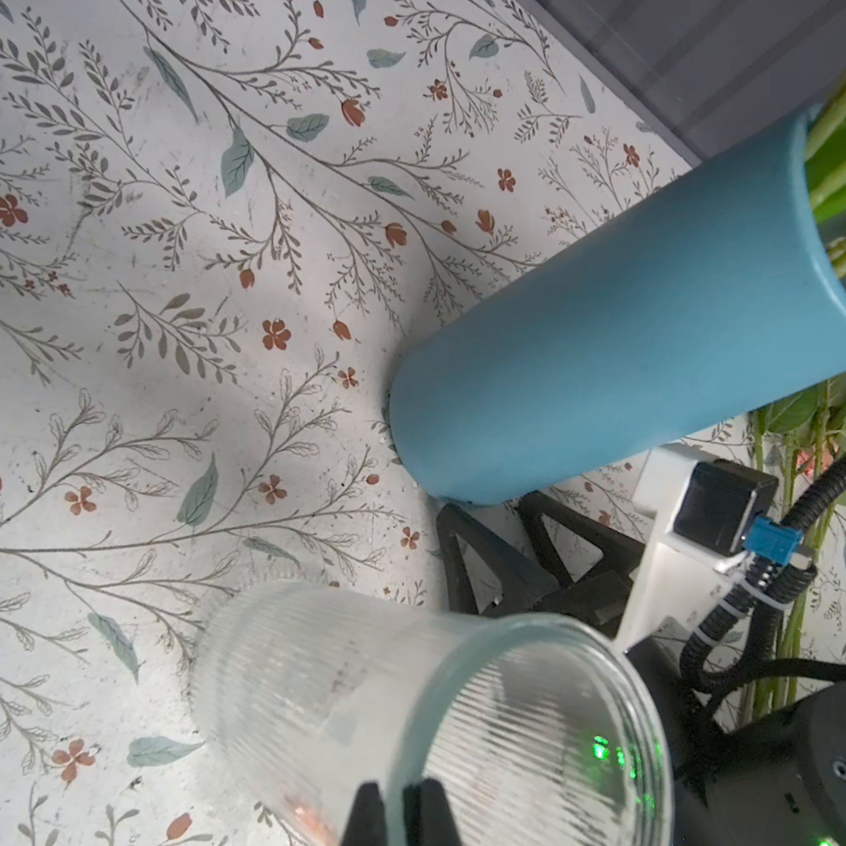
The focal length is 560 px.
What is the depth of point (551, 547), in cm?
35.3
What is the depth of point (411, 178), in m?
0.361
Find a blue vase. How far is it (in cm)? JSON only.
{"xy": [693, 313], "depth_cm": 17.1}
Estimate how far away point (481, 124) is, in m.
0.395
